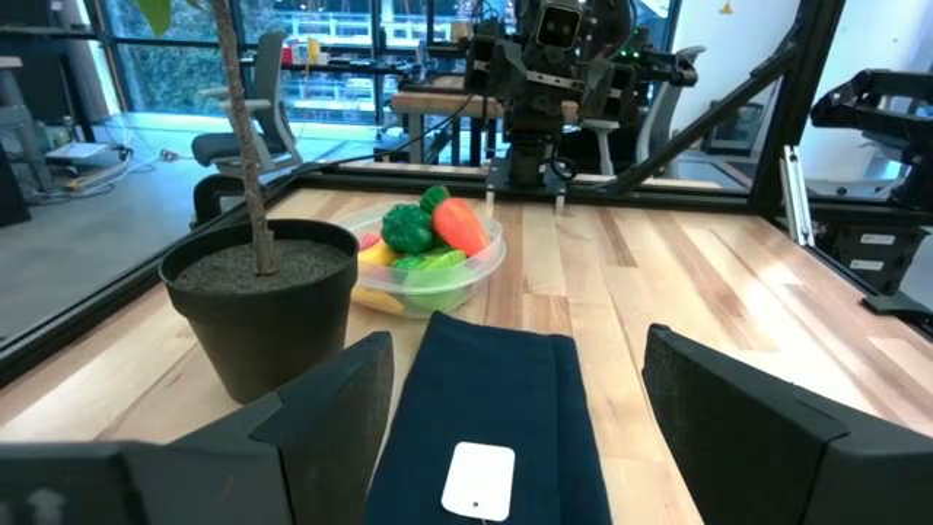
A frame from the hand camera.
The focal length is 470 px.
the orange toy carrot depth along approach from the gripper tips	33.9cm
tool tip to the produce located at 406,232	34.5cm
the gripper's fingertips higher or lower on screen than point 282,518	higher
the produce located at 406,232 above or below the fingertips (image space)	above
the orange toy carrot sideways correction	left by 2.6cm
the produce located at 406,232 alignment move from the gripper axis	left by 7.2cm, down by 6.5cm
